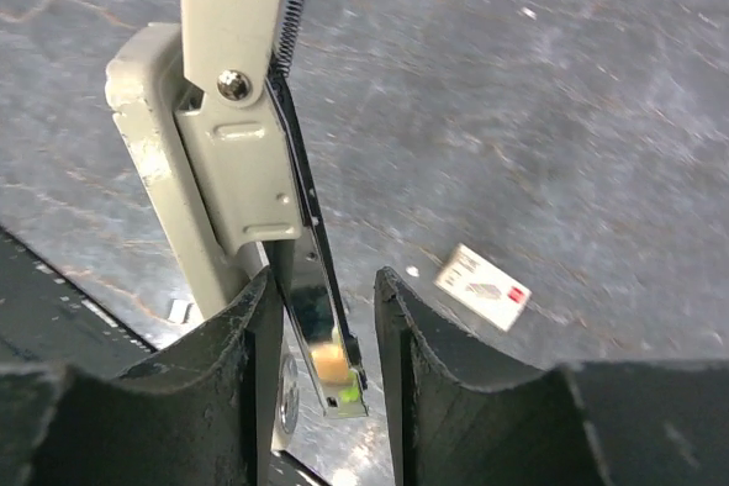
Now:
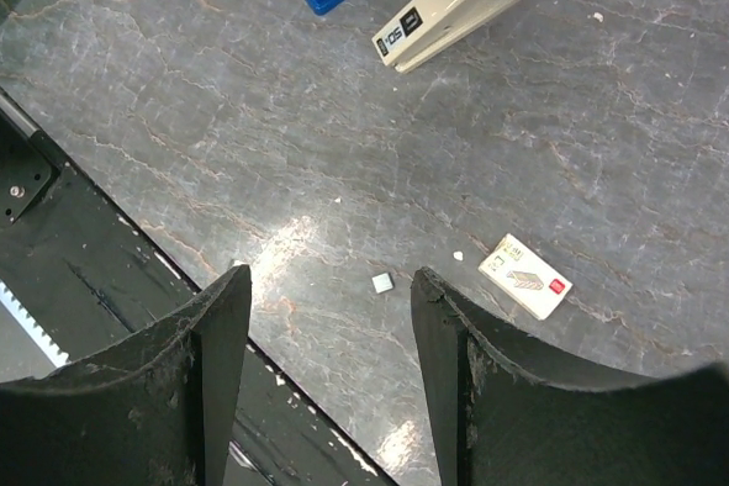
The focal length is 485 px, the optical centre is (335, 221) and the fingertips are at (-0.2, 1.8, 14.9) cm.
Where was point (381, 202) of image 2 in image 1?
[327, 223]
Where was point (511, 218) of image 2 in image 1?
[463, 228]
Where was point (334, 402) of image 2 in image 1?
[299, 441]
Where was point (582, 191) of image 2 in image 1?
[531, 193]
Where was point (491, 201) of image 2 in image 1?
[441, 211]
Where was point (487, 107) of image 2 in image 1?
[427, 113]
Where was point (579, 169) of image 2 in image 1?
[525, 171]
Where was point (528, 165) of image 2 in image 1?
[474, 171]
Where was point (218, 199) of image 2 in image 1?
[150, 235]
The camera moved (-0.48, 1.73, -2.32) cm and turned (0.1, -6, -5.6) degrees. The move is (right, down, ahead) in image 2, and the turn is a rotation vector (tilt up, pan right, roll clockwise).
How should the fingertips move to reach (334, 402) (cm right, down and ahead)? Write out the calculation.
In image 1: (299, 441)
Lens distortion: small
Corrected for the turn = (299, 441) rotated by (-0.1, 6, 5.6) degrees = (329, 439)
Shift in y = 439 - 402 = 37 px
Pixels from centre = 439 - 221 = 218 px
Depth = (focal length * move down - pixels from centre * move ahead) / shift = (485 * 1.73 - 218 * (-2.32)) / 37 = (839.05 - (-505.76)) / 37 = 1344.81 / 37 = 36.3 cm
Right of the camera = (x - centre x) * depth / focal length = (334 - 335) * 36.3 / 485 = -0.1 cm
Down from the camera = (y - centre y) * depth / focal length = (402 - 221) * 36.3 / 485 = 13.5 cm
From the fingertips = (right, down, depth) - fingertips = (-0.1, 13.5, 36.3) - (-0.2, 1.8, 14.9) = (0.1, 11.7, 21.4) cm
Between the fingers? no
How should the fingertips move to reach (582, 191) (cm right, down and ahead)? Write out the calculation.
In image 1: (531, 193)
Lens distortion: small
Corrected for the turn = (531, 193) rotated by (-0.1, 6, 5.6) degrees = (595, 215)
Shift in y = 215 - 191 = 24 px
Pixels from centre = 215 - 221 = -6 px
Depth = (focal length * move down - pixels from centre * move ahead) / shift = (485 * 1.73 - (-6) * (-2.32)) / 24 = (839.05 - 13.92) / 24 = 825.13 / 24 = 34.4 cm
Right of the camera ~ 17.7 cm
Down from the camera ~ -2.1 cm
From the fingertips = (right, down, depth) - fingertips = (17.7, -2.1, 34.4) - (-0.2, 1.8, 14.9) = (17.9, -3.9, 19.5) cm
Between the fingers? no
